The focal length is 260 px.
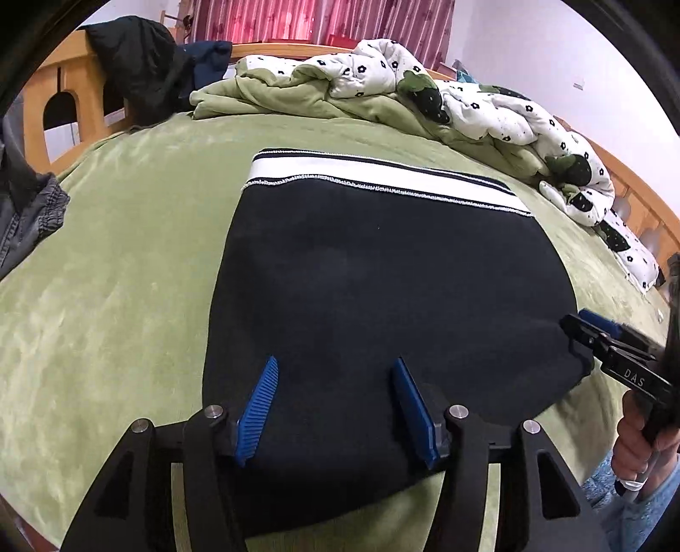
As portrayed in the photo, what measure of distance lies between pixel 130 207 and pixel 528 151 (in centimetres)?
97.5

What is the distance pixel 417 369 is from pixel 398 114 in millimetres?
741

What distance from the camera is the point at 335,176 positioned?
0.209 metres

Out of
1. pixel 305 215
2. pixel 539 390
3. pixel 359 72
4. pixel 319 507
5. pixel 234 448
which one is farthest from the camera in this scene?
pixel 359 72

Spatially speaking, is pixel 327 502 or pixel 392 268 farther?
pixel 392 268

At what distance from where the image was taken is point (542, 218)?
1.433 ft

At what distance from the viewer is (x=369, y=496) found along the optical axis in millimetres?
93

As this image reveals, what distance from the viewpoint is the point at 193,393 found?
0.121m

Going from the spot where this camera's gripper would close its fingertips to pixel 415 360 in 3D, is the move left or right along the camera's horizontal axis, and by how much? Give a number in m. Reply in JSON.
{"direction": "right", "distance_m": 0.043}

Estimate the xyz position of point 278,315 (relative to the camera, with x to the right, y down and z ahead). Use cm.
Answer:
(-3.1, 1.1, 13.9)

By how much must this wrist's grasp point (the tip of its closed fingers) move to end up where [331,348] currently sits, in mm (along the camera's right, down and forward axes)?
(-2, -7, 1)

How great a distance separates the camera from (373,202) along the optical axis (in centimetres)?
19.8

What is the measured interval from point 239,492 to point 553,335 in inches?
8.88

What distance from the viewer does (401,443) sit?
0.105 m

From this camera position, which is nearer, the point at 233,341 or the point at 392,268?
the point at 233,341

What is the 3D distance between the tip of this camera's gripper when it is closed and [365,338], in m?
0.021

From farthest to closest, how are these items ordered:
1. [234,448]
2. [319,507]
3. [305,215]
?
[305,215] → [319,507] → [234,448]

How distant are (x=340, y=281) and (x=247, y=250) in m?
0.066

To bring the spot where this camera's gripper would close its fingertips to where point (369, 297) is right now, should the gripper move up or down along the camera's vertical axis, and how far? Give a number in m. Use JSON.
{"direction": "up", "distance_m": 0.033}

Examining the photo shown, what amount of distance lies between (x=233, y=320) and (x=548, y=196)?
0.936 metres

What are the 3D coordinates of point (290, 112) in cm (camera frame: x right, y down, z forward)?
(-12.6, -50.4, 58.7)

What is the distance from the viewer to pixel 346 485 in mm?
93

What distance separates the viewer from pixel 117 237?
194mm

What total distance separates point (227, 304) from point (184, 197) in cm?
19.7

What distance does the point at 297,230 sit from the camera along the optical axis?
174 mm

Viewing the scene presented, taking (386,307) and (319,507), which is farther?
(386,307)

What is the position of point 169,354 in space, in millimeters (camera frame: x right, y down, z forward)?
(-101, 36, 132)
